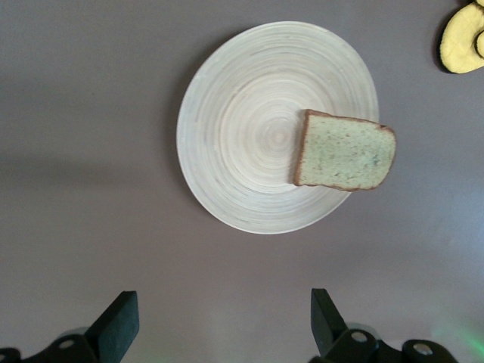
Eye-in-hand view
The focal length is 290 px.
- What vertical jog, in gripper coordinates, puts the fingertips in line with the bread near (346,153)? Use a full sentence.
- The gripper's vertical error to the bread near (346,153), expressed in its own frame, is 85 mm up.
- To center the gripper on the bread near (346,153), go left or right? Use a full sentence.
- To center on the bread near (346,153), the arm must translate right.
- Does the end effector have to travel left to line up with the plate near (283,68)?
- No
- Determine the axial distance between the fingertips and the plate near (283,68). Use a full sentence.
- The axial distance from the jaws to the plate near (283,68) is 252 mm.
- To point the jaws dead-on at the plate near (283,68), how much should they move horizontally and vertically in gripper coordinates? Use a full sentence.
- To line the gripper up with the plate near (283,68) in its own frame, it should move 63 mm right and 199 mm up.
